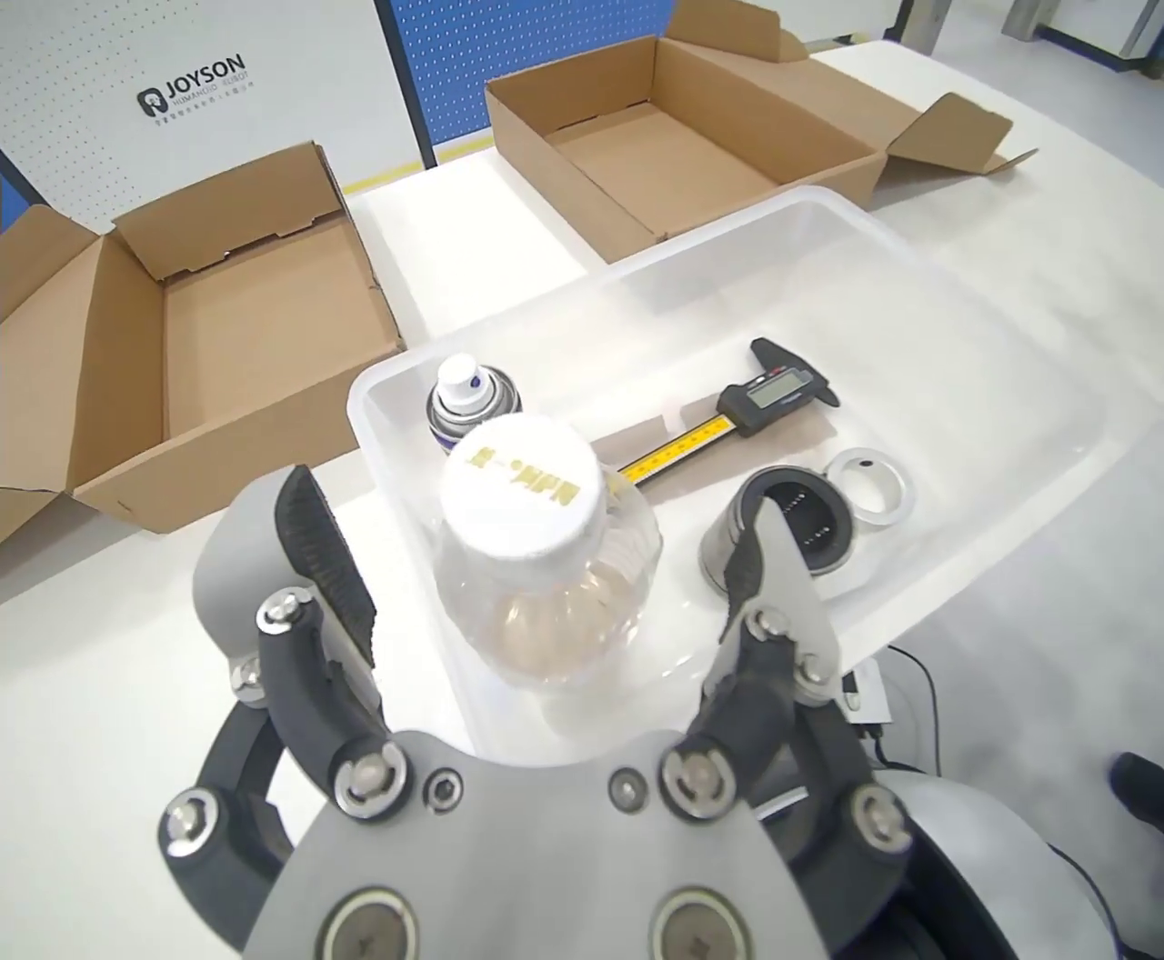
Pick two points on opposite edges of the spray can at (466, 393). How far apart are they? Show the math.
Real size ~ 3.9 cm
Edge pixels: (427, 416), (504, 373)
Apparent size = sqrt((504 - 427)**2 + (416 - 373)**2) = 88 px
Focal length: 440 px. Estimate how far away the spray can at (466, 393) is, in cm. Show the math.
Depth = focal length * real size / apparent size = 440 * 3.9 / 88 = 19.5 cm
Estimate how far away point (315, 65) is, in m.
1.547
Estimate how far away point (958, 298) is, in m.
0.208
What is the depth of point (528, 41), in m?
1.785
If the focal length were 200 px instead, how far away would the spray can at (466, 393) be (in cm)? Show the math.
Depth = focal length * real size / apparent size = 200 * 3.9 / 88 = 8.9 cm
